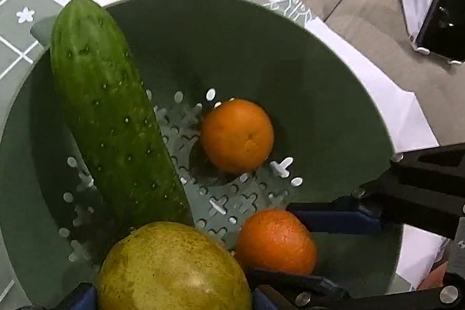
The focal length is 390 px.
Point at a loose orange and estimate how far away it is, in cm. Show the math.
Pixel: (237, 135)
Endpoints: (207, 159), (267, 114)
Apparent size = √((267 - 207)² + (159 - 114)²) = 75 px
Actual size ≈ 4.4 cm
Distance from the camera = focal length · actual size / apparent size = 390 · 4.4 / 75 = 22.9 cm
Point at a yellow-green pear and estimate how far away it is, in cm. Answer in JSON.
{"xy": [177, 303], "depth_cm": 12.8}
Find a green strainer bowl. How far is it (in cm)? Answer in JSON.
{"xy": [308, 69], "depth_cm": 20.6}
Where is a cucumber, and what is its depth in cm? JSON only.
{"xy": [114, 116], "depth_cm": 15.4}
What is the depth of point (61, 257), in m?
0.189
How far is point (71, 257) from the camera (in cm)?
20.5
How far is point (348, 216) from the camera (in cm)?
17.5
